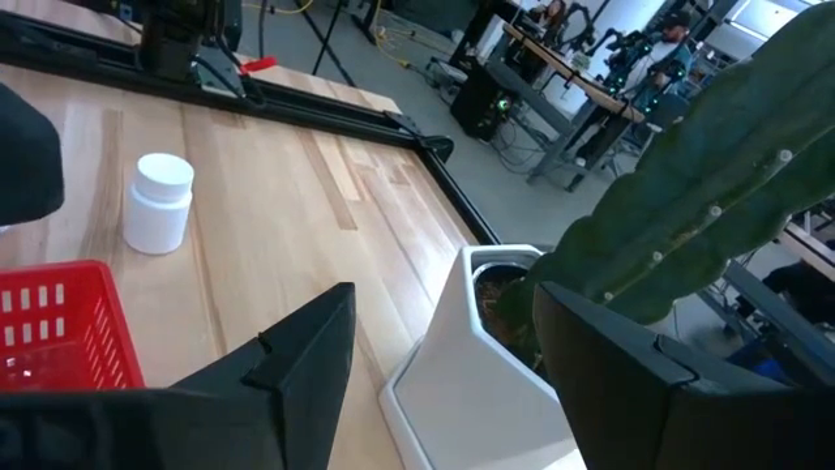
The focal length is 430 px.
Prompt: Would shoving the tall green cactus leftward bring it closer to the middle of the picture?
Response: Yes

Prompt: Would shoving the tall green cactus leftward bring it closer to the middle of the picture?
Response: Yes

